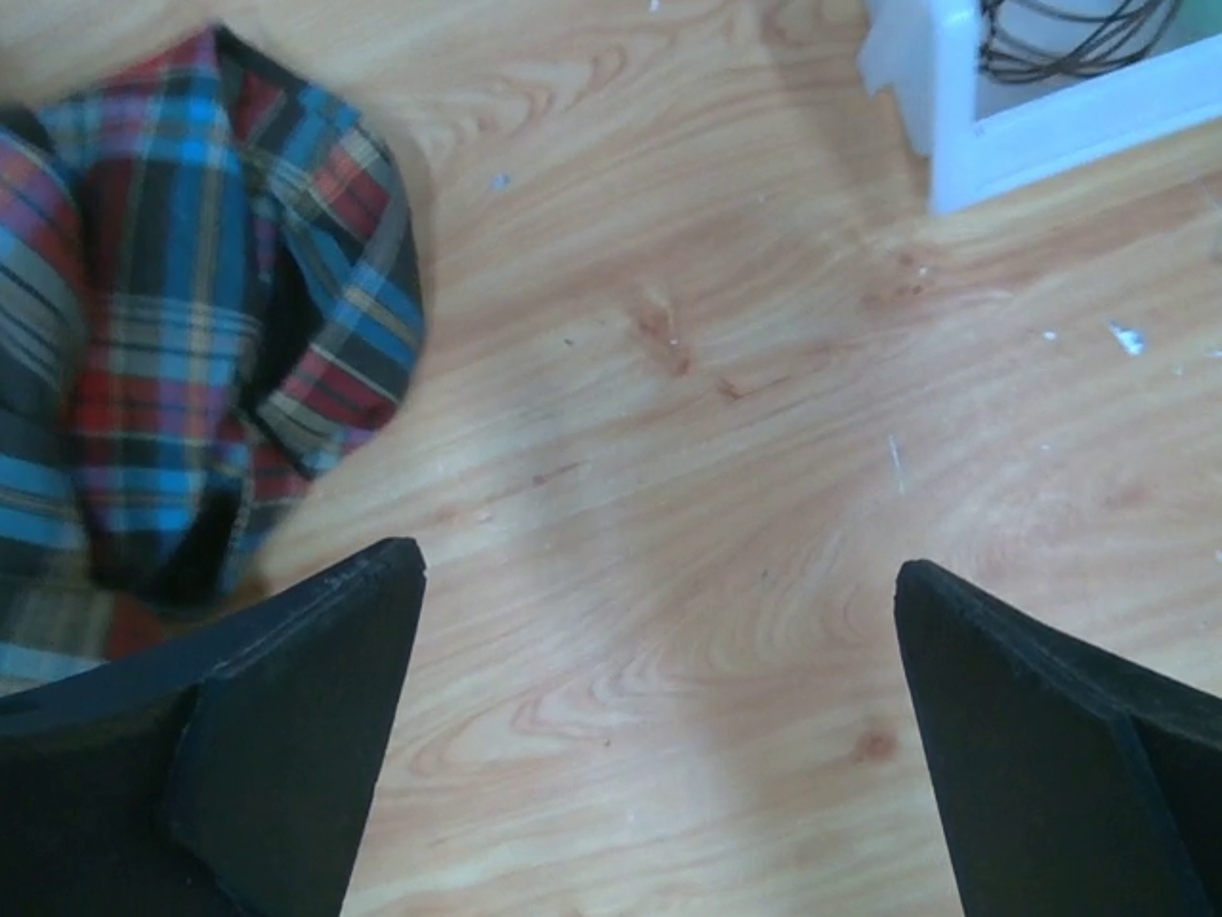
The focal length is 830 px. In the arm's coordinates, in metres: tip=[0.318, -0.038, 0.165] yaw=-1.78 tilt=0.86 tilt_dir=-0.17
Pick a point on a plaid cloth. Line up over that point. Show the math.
Plaid cloth: at (130, 325)
Spot straight below the gripper: (676, 512)
Error right in the image ≈ -0.162 m
Error up in the image ≈ 0.056 m
Image right, in the arm's axes = (cos(yaw), sin(yaw)) = (cos(-1.78), sin(-1.78)) = (-0.208, -0.978)
Image up, in the arm's axes = (-sin(yaw), cos(yaw)) = (0.978, -0.208)
Move = error right × image right + error up × image up = -0.162 × (-0.208, -0.978) + 0.056 × (0.978, -0.208) = (0.088, 0.147) m
New position = tip + move = (0.318, -0.038) + (0.088, 0.147) = (0.406, 0.109) m
Length of the move = √(0.088² + 0.147²) = 0.171 m
Lined up to begin with (within 0.02 m)? 0.171 ≥ 0.02, so no
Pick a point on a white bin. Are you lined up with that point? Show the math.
White bin: at (1001, 134)
Spot straight below the gripper: (676, 512)
Error right in the image ≈ 0.097 m
Error up in the image ≈ 0.120 m
Image right, in the arm's axes = (cos(yaw), sin(yaw)) = (cos(-1.78), sin(-1.78)) = (-0.208, -0.978)
Image up, in the arm's axes = (-sin(yaw), cos(yaw)) = (0.978, -0.208)
Move = error right × image right + error up × image up = 0.097 × (-0.208, -0.978) + 0.120 × (0.978, -0.208) = (0.097, -0.120) m
New position = tip + move = (0.318, -0.038) + (0.097, -0.120) = (0.415, -0.158) m
Length of the move = √(0.097² + (-0.120)²) = 0.154 m
Lined up (within 0.02 m)? 0.154 ≥ 0.02, so no
